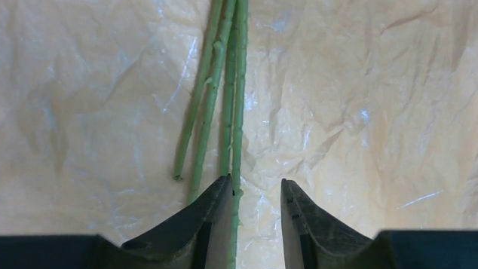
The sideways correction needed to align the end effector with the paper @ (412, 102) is 10.5cm right.
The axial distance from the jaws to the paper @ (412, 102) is 7.9cm.
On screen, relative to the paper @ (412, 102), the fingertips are lower.
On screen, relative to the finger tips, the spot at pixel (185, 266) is lower.
